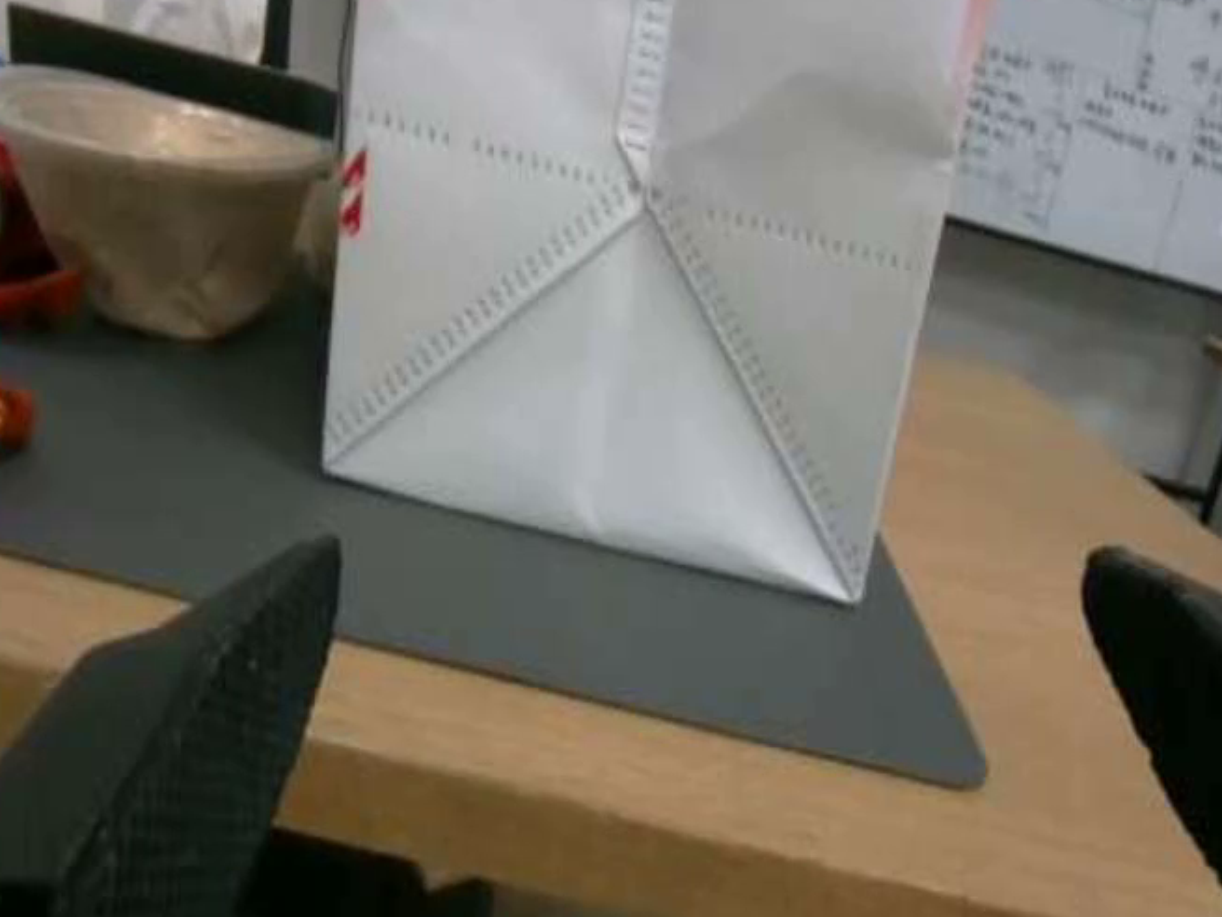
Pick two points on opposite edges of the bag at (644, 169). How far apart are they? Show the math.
True size ≈ 18.9 cm
Edge pixels: (351, 108), (939, 231)
Size in the image = √((939 − 351)² + (231 − 108)²) = 601 px
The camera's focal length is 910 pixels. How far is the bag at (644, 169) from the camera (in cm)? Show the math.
Depth = focal length × true size / size in the image = 910 × 18.9 / 601 = 28.6 cm
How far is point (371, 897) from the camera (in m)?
1.145
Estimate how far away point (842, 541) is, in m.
0.306
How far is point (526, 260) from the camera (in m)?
0.298
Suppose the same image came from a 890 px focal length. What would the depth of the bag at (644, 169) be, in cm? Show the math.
Depth = focal length × true size / size in the image = 890 × 18.9 / 601 = 28.0 cm
